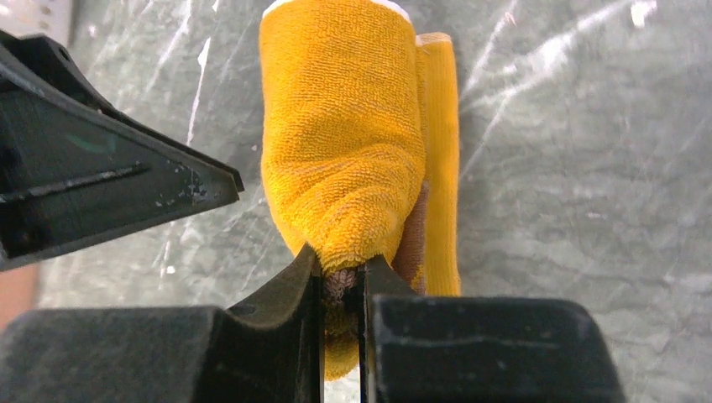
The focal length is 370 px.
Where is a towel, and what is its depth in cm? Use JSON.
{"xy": [354, 174], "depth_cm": 12.6}
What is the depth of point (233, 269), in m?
0.243
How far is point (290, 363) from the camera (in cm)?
6.3
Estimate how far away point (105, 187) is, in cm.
14.3
